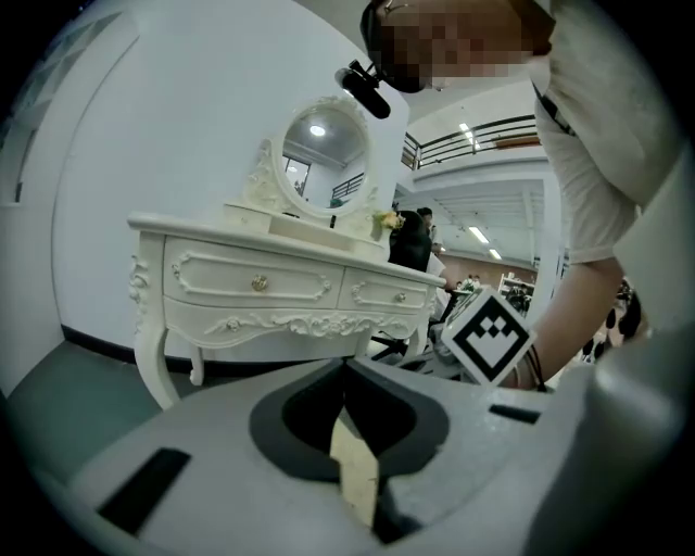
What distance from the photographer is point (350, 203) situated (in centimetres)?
79.2

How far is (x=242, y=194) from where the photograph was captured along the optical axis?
1.784 ft

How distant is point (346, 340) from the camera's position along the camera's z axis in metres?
1.032

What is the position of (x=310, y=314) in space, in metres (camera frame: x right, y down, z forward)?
(-0.095, 0.091, 0.391)

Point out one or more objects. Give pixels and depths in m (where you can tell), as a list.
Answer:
- oval mirror (323,151)
- white carved dressing table (283,288): 0.339 m

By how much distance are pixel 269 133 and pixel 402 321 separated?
942 mm

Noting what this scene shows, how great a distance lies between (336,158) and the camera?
73.7cm

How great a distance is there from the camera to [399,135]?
88.9 cm

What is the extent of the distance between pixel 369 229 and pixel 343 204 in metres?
0.199

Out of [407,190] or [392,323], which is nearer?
[392,323]

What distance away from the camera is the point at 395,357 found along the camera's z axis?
1.204 m

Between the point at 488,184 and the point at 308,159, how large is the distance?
288.3 centimetres

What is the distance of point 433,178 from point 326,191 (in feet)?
10.201

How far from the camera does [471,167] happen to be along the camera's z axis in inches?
81.15

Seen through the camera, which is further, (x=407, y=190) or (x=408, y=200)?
(x=408, y=200)

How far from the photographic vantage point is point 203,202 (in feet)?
1.588

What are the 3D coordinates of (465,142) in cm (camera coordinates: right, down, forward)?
(234.3, -271.6, 230.8)

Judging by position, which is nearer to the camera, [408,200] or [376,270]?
[376,270]
